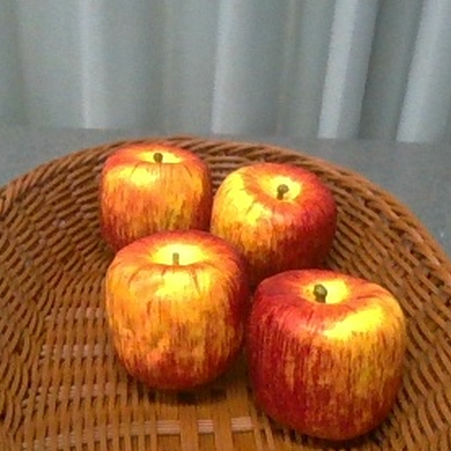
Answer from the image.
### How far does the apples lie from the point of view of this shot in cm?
25.1 cm

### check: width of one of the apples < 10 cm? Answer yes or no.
Yes

